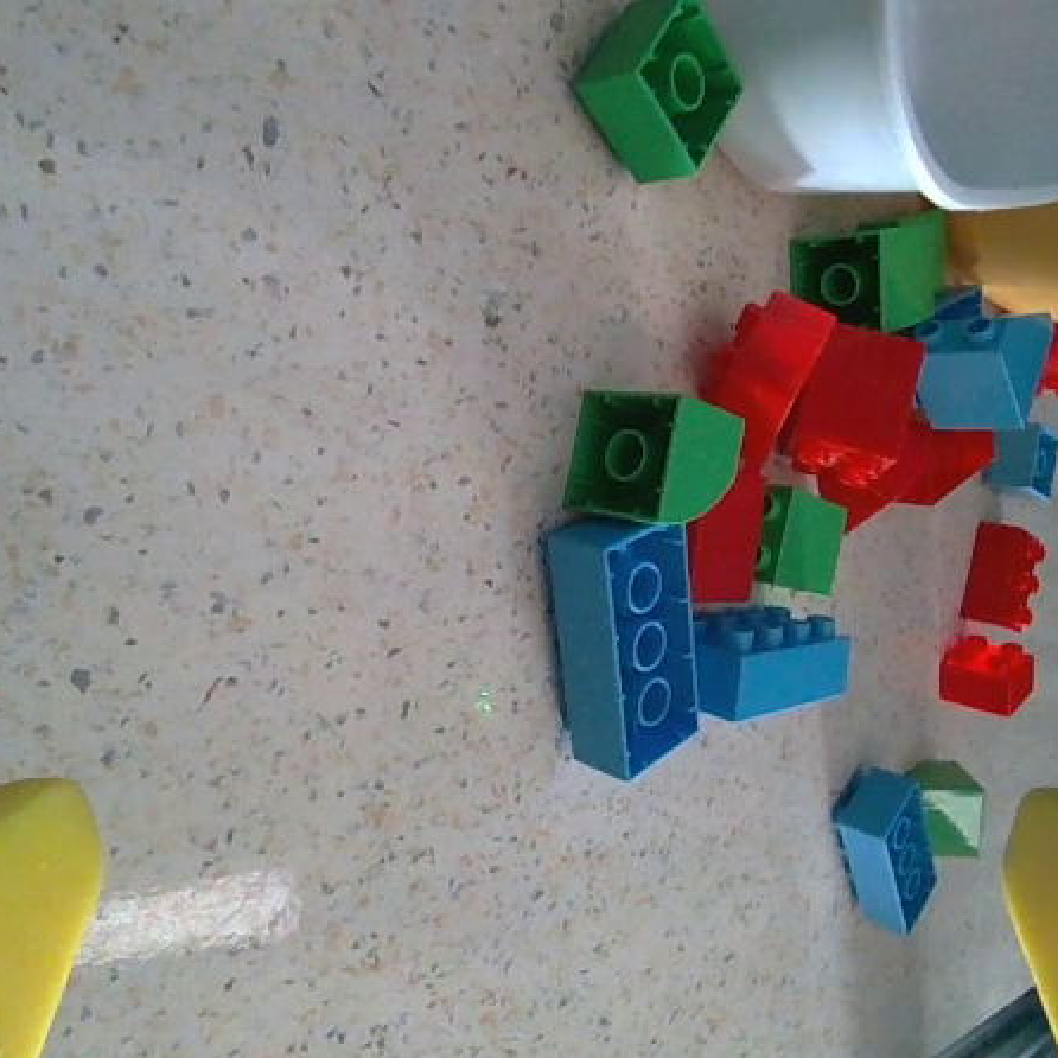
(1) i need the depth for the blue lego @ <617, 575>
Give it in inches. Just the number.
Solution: 9.0
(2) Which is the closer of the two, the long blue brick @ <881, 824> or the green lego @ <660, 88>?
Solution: green lego
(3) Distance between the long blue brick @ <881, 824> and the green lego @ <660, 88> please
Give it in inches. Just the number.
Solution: 11.1
